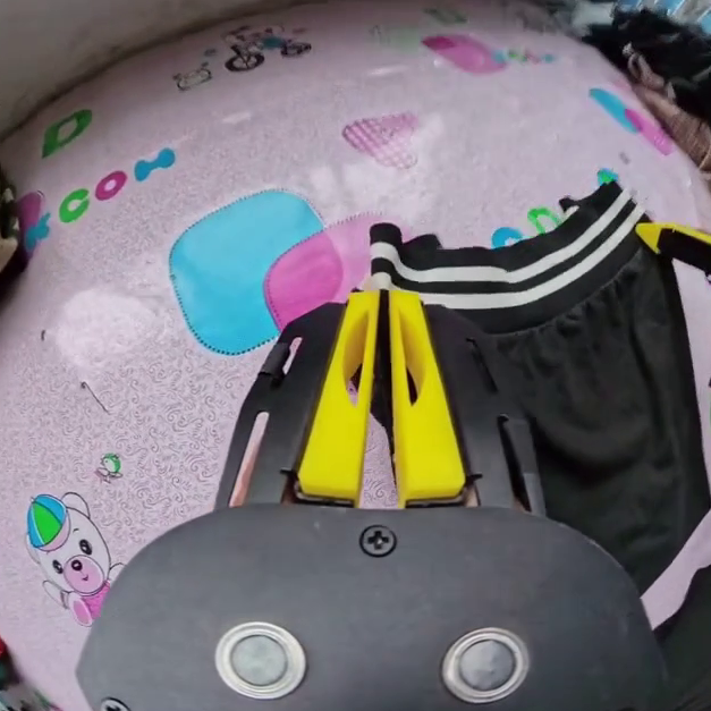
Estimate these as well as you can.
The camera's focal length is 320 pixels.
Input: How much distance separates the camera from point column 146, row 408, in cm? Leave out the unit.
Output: 23.4
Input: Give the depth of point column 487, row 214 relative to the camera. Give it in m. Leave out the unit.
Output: 0.293
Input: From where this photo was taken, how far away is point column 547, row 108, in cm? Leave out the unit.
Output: 35.0
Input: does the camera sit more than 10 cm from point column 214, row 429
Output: yes
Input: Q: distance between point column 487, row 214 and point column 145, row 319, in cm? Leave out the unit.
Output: 35.0
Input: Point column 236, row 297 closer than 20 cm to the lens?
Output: no
